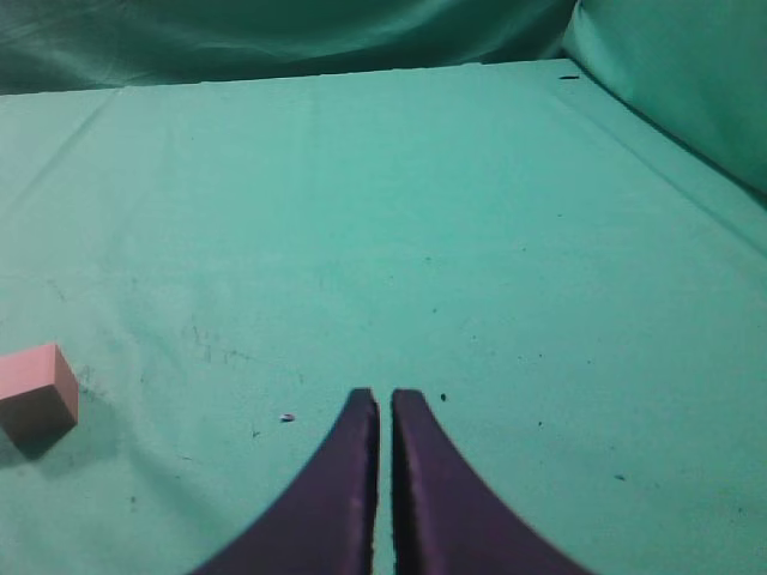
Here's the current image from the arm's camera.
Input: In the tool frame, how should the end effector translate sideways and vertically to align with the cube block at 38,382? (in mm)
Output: Left by 160 millimetres; down by 94 millimetres
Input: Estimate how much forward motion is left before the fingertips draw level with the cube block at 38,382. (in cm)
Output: 13.9 centimetres
